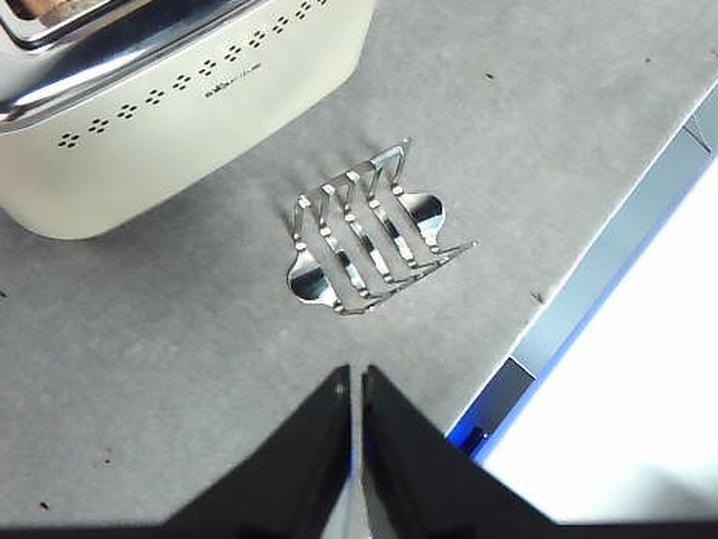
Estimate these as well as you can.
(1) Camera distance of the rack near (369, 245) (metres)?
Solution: Its depth is about 0.452 metres.
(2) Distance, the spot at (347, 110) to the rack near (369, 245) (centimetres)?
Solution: Close to 9.7 centimetres.
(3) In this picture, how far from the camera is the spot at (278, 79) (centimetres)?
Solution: The spot at (278, 79) sits about 36.9 centimetres away.
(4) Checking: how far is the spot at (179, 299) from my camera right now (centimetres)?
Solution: Estimated at 42.7 centimetres.
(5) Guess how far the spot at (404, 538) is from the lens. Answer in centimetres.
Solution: I'd estimate 8.5 centimetres.
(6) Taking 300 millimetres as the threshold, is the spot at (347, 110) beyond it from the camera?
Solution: Yep.
